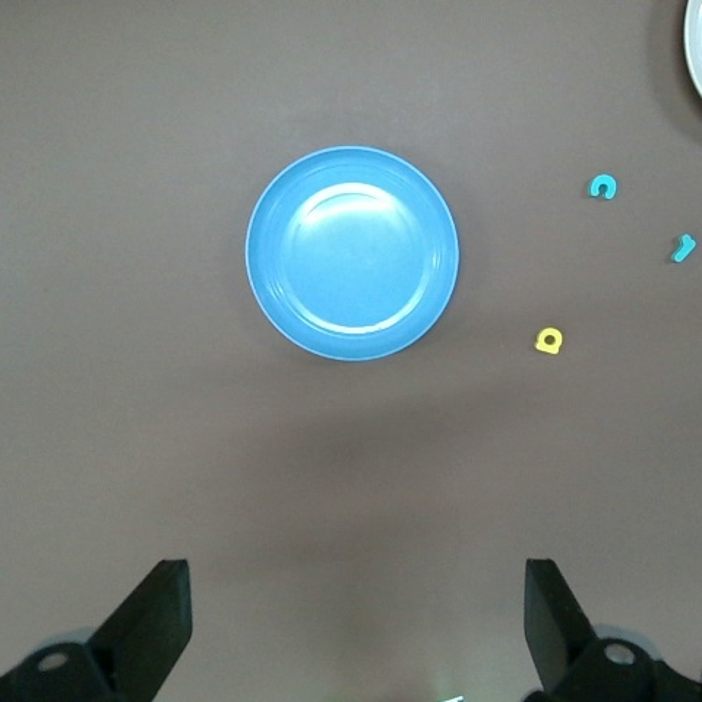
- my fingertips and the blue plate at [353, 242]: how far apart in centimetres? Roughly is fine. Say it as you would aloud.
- forty-one centimetres
